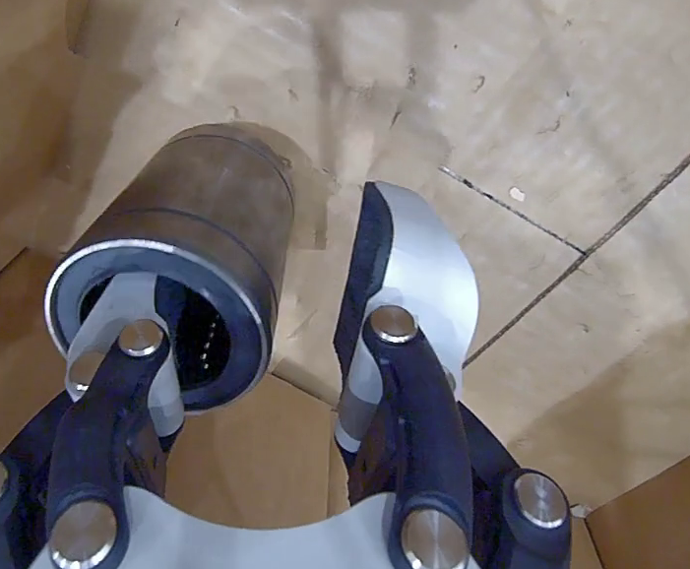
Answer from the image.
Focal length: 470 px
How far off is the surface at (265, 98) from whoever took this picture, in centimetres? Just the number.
13.5
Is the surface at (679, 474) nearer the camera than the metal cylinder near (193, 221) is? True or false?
False.
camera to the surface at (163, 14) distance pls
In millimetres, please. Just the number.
122
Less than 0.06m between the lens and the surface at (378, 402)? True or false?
False.
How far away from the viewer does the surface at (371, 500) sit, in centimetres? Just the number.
7.0
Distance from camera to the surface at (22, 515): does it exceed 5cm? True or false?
True.
